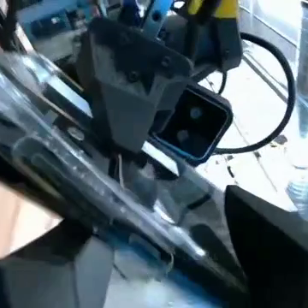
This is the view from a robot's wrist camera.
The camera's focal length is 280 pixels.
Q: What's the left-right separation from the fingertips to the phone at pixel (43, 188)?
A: Something like 0.043 metres left.
